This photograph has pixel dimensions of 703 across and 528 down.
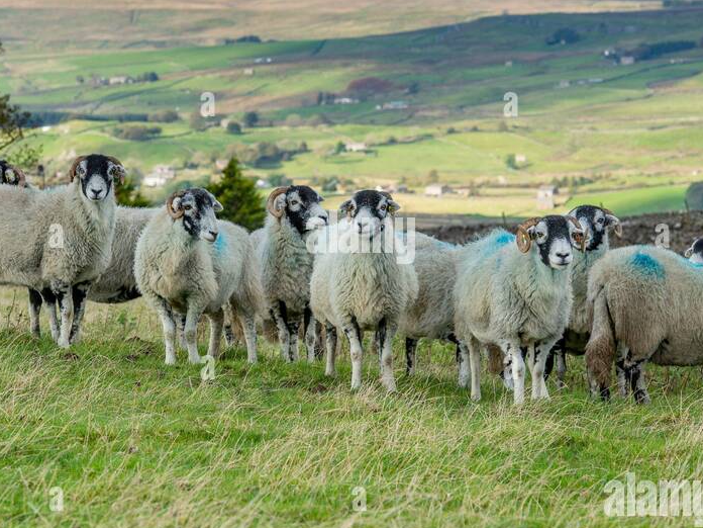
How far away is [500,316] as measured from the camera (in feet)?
49.3

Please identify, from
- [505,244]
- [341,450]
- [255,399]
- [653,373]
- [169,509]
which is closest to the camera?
[169,509]

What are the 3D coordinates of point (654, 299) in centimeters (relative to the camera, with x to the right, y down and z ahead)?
(369, 44, 1633)

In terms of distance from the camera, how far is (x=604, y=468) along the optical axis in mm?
11032

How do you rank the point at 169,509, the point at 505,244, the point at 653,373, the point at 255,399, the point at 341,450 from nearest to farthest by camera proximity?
1. the point at 169,509
2. the point at 341,450
3. the point at 255,399
4. the point at 505,244
5. the point at 653,373

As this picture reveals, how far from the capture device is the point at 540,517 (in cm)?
926

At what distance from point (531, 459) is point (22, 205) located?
8.89m

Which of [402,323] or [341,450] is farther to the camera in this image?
[402,323]

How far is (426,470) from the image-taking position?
10.3 meters

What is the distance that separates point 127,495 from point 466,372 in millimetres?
8181

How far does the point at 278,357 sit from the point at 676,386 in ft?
18.7

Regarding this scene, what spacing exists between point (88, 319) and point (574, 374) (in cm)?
820

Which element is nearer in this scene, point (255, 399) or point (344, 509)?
point (344, 509)

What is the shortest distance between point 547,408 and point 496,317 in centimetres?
164

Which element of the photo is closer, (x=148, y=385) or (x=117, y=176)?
(x=148, y=385)

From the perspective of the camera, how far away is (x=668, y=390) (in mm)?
18446

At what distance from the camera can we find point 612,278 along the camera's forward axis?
16478 millimetres

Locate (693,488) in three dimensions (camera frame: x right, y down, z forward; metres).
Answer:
(2.65, 1.73, 10.32)

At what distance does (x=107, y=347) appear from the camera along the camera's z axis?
16.5 metres

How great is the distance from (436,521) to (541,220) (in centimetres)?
669

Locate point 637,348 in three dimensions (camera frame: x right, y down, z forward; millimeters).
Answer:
(3493, 1029, 16307)

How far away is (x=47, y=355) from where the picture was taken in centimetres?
1528

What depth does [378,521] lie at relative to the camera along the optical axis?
869 centimetres
